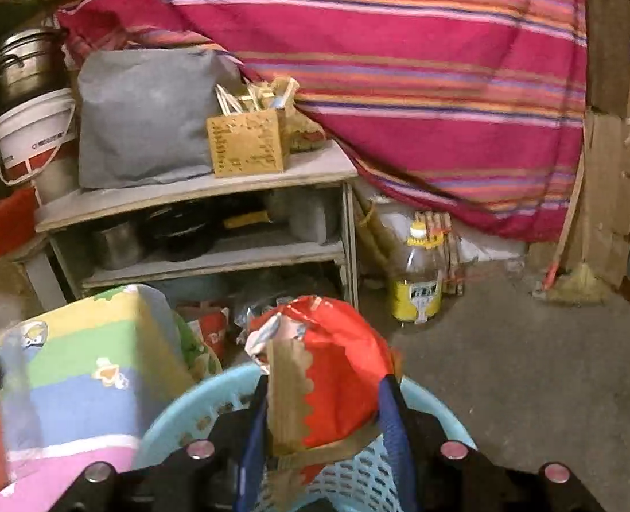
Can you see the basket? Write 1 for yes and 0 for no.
1

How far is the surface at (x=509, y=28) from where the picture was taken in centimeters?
83.6 centimetres

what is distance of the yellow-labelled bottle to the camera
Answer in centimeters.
98.2 centimetres

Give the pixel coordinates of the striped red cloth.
(x=381, y=58)

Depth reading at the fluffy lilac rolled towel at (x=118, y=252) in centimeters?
fluffy lilac rolled towel not found

